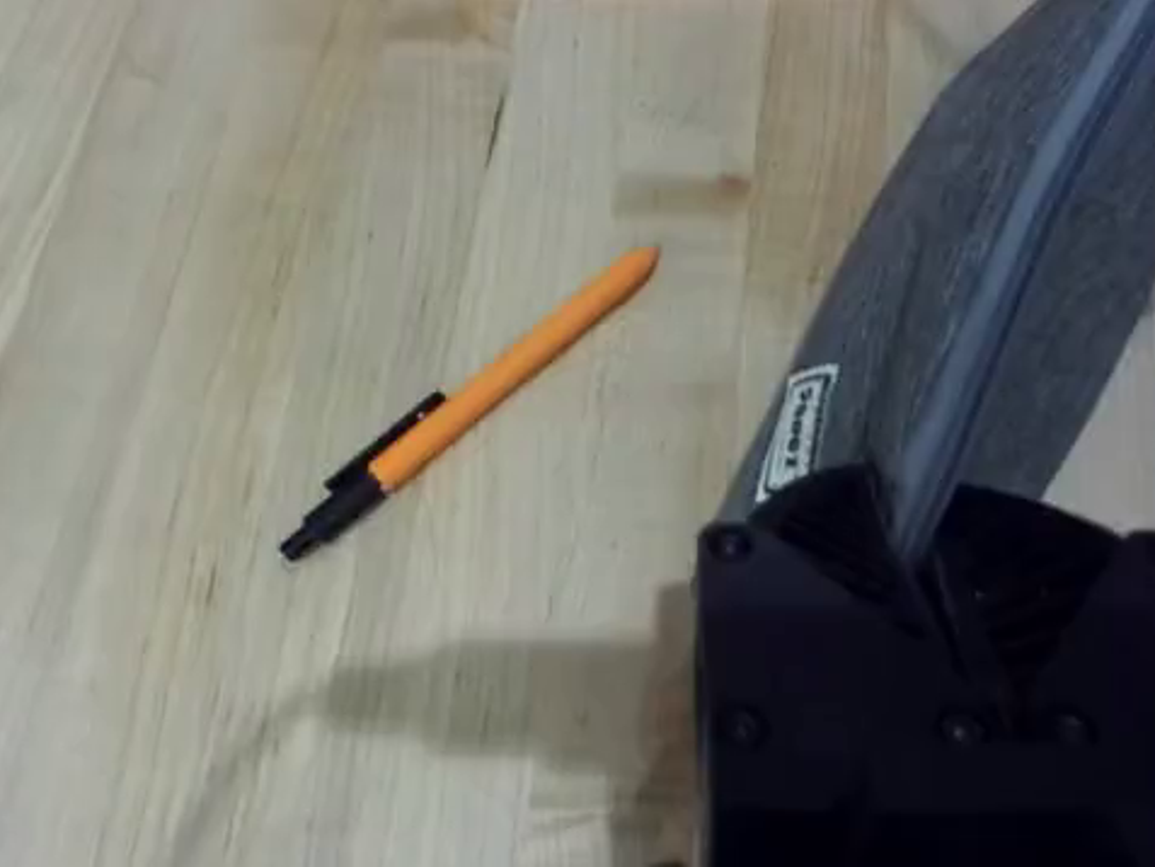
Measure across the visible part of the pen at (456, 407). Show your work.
Actual size ≈ 14.5 cm
Opposite edges: (282, 550), (651, 248)
Size in pixels = √((651 - 282)² + (550 - 248)²) = 477 px
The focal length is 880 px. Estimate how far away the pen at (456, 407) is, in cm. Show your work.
Depth = focal length × actual size / size in pixels = 880 × 14.5 / 477 = 26.8 cm
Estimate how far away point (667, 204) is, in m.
0.301
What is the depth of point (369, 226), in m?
0.294
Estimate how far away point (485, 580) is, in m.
0.259
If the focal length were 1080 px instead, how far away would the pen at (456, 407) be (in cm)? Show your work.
Depth = focal length × actual size / size in pixels = 1080 × 14.5 / 477 = 32.8 cm
